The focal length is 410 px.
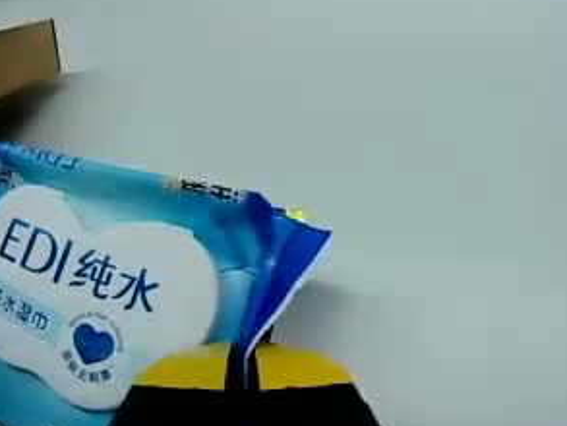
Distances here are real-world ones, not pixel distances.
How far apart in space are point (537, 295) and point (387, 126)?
101mm

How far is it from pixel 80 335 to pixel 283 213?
0.081 meters

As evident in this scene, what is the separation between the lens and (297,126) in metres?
0.193

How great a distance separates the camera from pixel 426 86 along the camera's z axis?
0.190 meters

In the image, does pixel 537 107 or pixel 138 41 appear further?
pixel 138 41

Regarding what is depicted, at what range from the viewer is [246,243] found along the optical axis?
134 mm

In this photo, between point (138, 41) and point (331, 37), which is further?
point (138, 41)

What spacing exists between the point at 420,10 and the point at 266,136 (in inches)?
5.14

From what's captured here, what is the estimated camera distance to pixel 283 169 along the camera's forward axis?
0.183 meters

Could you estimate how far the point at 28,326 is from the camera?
0.126m

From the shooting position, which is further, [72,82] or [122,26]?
[122,26]

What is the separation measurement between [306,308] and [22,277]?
0.110 m

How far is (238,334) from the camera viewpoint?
0.124 m

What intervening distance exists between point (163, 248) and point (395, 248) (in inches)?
3.40

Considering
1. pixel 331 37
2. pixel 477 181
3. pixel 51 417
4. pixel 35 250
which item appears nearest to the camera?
pixel 51 417

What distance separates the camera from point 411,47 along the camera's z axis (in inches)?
8.09

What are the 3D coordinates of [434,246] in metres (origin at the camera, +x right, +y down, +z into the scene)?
(0.059, 0.014, 0.151)

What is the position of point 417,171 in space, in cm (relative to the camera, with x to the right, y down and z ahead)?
(5.8, -1.7, 16.9)

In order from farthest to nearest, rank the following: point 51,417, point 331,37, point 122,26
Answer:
point 122,26
point 331,37
point 51,417

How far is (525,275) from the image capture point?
0.137m

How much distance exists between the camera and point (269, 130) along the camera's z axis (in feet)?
0.640

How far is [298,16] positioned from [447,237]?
0.168 meters

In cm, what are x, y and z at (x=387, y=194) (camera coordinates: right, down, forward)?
(4.4, -0.7, 16.6)
